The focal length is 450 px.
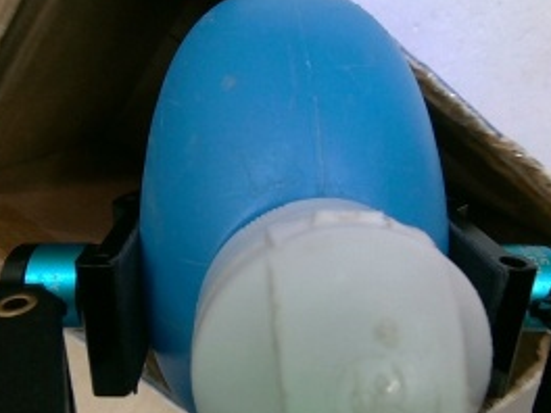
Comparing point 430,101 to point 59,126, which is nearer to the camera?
point 430,101

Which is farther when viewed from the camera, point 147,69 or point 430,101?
point 147,69

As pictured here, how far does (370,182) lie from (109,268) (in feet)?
0.155

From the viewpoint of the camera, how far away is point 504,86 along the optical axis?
260 mm

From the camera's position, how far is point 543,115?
26.4cm

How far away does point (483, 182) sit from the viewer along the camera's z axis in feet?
0.360

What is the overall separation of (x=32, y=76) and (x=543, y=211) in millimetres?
128

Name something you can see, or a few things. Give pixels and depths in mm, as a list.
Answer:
- blue bottle (293, 138): 78 mm
- white cap (343, 336): 54 mm

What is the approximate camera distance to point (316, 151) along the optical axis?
7.7 cm

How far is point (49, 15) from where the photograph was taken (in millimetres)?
110

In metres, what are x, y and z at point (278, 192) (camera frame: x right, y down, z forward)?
(0.000, -0.002, 0.076)

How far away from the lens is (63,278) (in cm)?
7.8

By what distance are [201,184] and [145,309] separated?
0.099ft

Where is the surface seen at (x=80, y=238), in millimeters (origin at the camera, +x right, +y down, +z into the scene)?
(-63, 10, 142)

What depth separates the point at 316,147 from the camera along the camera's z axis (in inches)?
3.06

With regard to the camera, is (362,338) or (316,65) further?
(316,65)

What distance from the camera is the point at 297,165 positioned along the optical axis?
0.077 metres

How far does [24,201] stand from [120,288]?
7.9 centimetres
